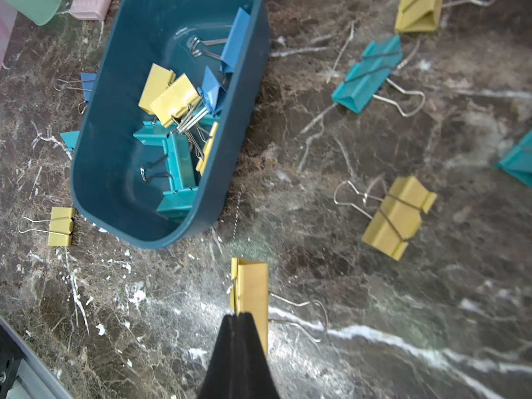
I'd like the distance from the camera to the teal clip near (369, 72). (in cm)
16.7 cm

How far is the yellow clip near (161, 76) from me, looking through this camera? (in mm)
263 mm

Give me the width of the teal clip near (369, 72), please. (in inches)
1.0 in

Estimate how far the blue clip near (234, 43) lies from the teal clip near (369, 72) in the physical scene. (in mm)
125 mm

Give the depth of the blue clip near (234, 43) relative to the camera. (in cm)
21.8 cm

